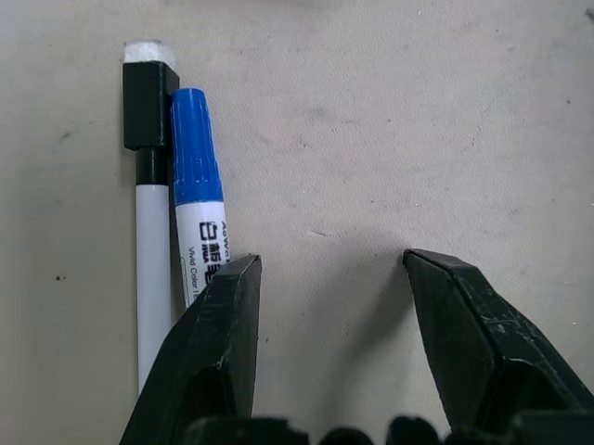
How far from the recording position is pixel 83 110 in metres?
0.112

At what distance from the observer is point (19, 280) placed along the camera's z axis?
115 mm

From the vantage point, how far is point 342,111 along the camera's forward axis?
0.112m

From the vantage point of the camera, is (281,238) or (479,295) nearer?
(479,295)

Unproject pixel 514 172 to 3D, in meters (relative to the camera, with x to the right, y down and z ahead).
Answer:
(0.067, -0.017, 0.113)

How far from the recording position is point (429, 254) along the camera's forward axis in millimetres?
102

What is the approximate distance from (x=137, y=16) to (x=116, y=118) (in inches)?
1.24

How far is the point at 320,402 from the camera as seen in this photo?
0.115m

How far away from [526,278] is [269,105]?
97mm

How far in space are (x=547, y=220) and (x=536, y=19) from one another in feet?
0.202

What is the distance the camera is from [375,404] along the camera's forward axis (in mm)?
114

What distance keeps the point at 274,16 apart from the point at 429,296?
92 millimetres

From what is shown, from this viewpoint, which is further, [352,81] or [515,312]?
[352,81]

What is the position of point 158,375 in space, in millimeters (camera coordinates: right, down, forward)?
(-23, 25, 61)

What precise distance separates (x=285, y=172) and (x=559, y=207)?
0.086 m

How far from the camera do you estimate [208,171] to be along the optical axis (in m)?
0.100

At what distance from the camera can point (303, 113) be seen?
112 millimetres

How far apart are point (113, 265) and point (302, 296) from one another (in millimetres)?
60

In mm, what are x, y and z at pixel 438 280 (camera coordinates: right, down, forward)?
(32, 12, 84)

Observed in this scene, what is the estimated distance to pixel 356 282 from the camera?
11.3 centimetres
